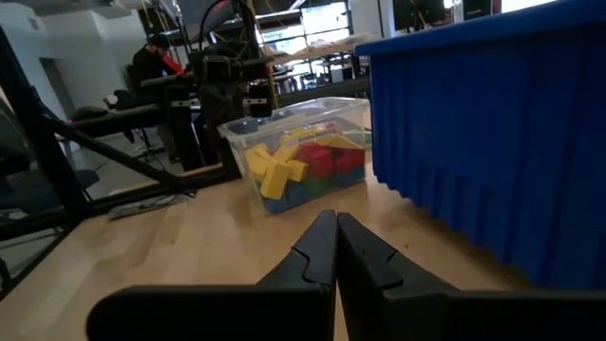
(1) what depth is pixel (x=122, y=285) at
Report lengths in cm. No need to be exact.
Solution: 43 centimetres
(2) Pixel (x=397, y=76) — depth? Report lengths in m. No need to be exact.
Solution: 0.37 metres
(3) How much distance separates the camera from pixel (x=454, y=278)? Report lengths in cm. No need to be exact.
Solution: 32 centimetres
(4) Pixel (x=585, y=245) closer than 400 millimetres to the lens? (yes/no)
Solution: Yes
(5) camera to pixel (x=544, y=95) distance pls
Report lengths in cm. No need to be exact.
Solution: 20 centimetres
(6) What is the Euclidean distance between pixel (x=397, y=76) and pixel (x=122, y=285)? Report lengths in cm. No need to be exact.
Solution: 47 centimetres
